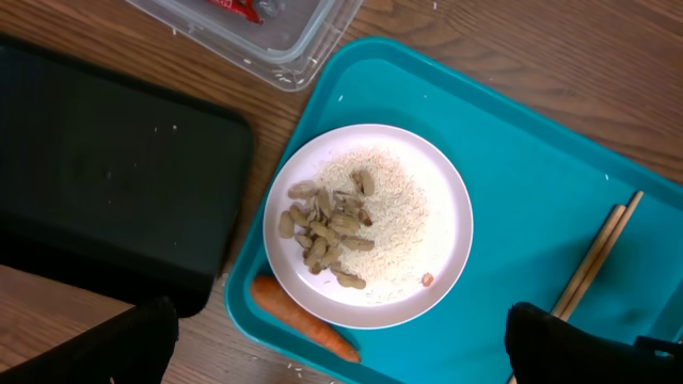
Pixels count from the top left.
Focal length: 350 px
Since the plate @ (428, 213) won't move, the carrot @ (304, 326) must go to the right in the image to meet it.
In this shot, the vertical image direction of the plate @ (428, 213) with respect to the carrot @ (304, 326) is up.
